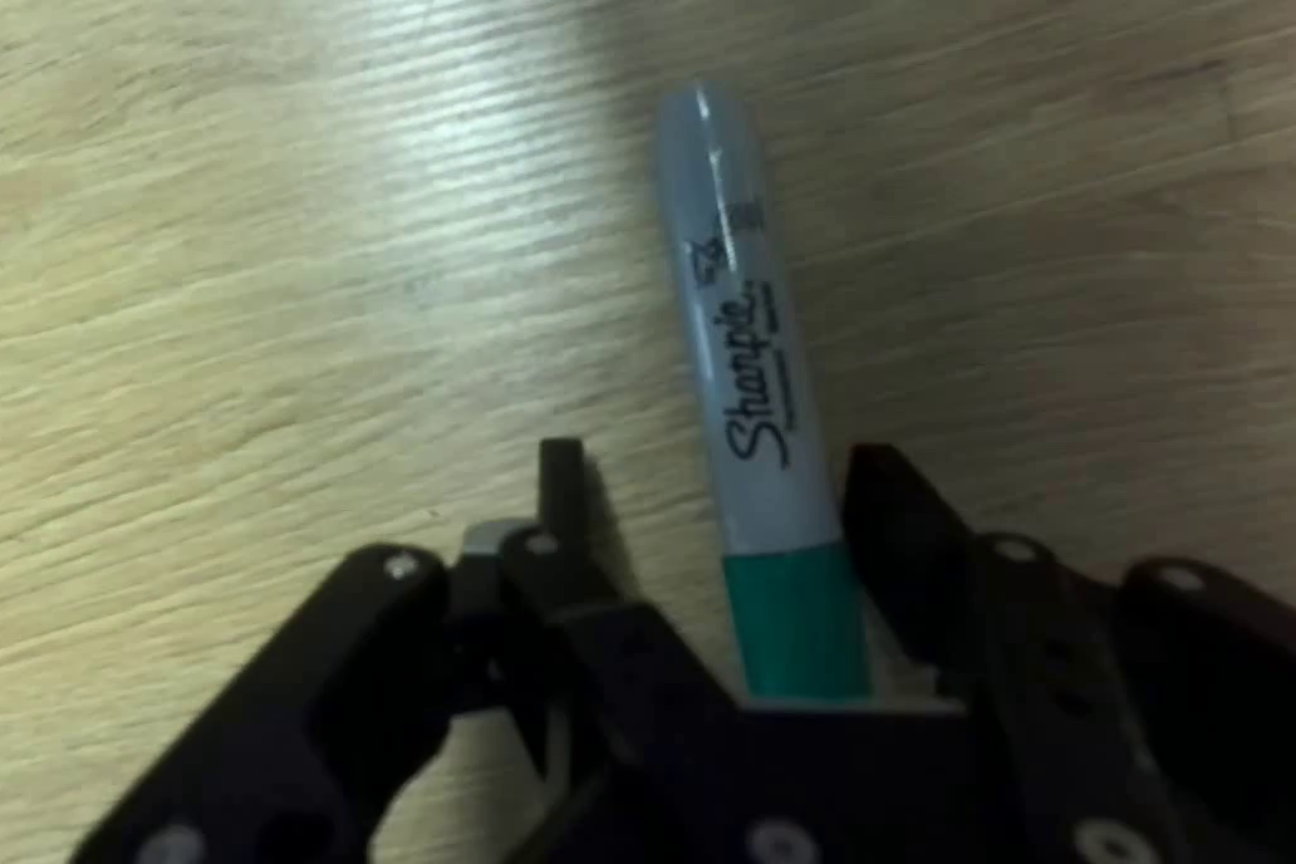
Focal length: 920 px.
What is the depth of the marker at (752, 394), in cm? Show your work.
Real span ≈ 1.9 cm
Opposite edges: (701, 404), (810, 383)
Span in pixels = √((810 − 701)² + (404 − 383)²) = 111 px
Depth = focal length × real span ÷ span in pixels = 920 × 1.9 ÷ 111 = 15.7 cm
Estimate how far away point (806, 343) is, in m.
0.179
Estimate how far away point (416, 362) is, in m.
0.187
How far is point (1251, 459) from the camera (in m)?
0.170
